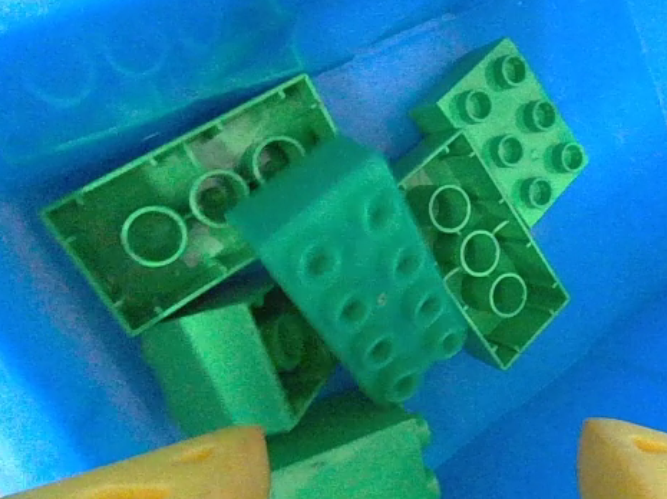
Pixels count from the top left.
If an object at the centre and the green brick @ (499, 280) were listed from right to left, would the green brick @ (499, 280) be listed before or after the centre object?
before
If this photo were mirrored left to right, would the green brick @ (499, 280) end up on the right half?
no
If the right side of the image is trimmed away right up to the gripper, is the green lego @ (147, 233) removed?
no
